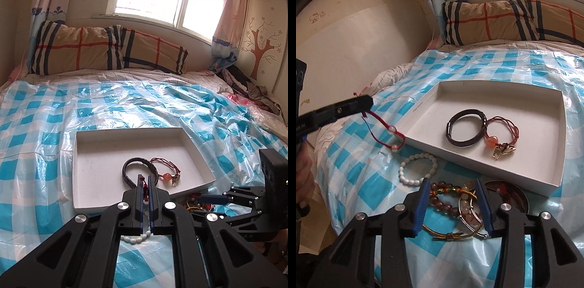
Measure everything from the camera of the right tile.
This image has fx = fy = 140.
Operator: What depth does the camera see the round tin lid @ (518, 197) at, in cm? Leave out the unit.
Robot: 12.8
Operator: For this image, determine the depth of the orange stone @ (492, 141). Use cm. Leave out the unit.
Robot: 18.1
Operator: If I'm looking through this camera, how far away is the surface at (357, 189), in cm? Leave out the unit.
Robot: 20.5
Operator: Is the gap between the camera and the white tray @ (561, 133) smaller than 27 centimeters?
Robot: Yes.
